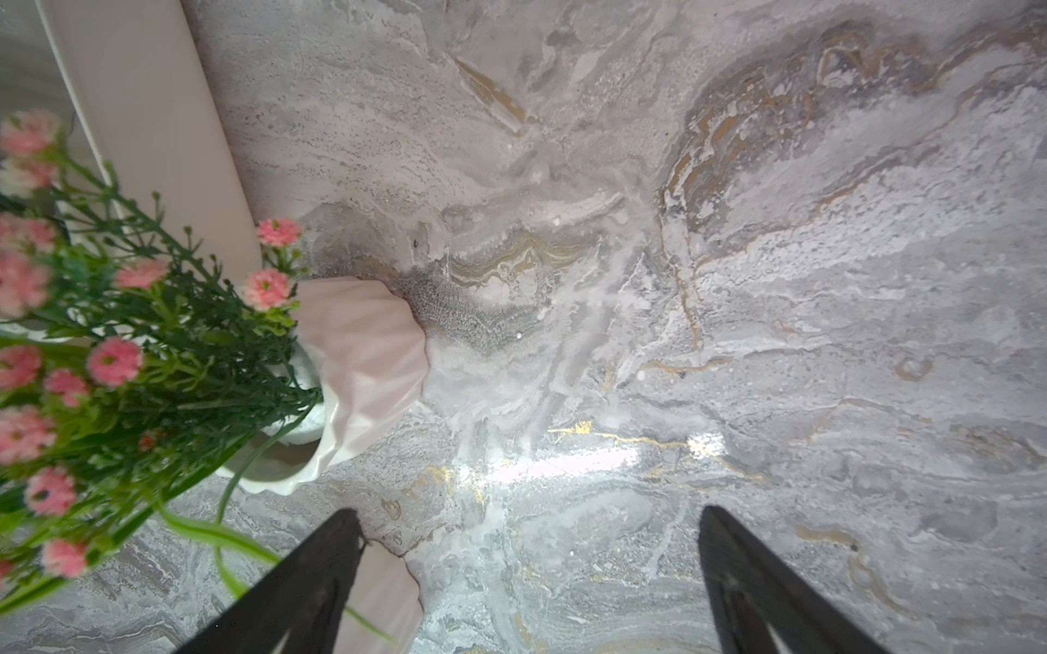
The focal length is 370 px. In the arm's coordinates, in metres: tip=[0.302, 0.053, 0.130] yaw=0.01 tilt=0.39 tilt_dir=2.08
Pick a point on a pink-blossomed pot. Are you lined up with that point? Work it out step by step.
Pink-blossomed pot: pixel (361, 337)
Spot straight below the gripper: (566, 387)
Gap right in the image ≈ -0.092 m
Gap up in the image ≈ 0.033 m
Image right, in the arm's axes = (cos(yaw), sin(yaw)) = (cos(0.01), sin(0.01)) = (1.000, 0.010)
Image up, in the arm's axes = (-sin(yaw), cos(yaw)) = (-0.010, 1.000)
Move = gap right * image right + gap up * image up = -0.092 * (1.000, 0.010) + 0.033 * (-0.010, 1.000) = (-0.092, 0.032) m
Target = tip + move = (0.302, 0.053) + (-0.092, 0.032) = (0.210, 0.085) m
Distance to move = sqrt((-0.092)^2 + 0.032^2) = 0.097 m
Lined up (within 0.02 m)? 0.097 >= 0.02, so no
